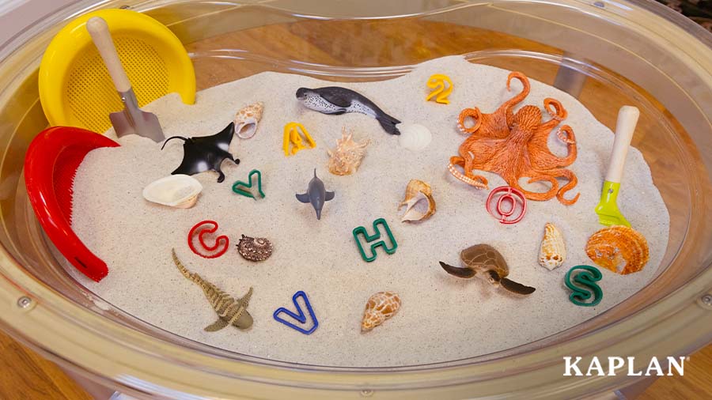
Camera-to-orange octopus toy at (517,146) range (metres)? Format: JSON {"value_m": 1.004}
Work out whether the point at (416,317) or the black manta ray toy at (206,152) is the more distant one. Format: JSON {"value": "black manta ray toy at (206,152)"}
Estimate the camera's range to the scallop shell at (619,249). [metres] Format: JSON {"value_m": 0.902}
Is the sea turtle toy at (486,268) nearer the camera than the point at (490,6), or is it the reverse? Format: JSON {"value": "sea turtle toy at (486,268)"}
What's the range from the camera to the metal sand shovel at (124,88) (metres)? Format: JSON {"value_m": 0.989}
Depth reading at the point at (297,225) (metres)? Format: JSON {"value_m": 0.941}
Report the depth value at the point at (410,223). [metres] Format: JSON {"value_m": 0.943}
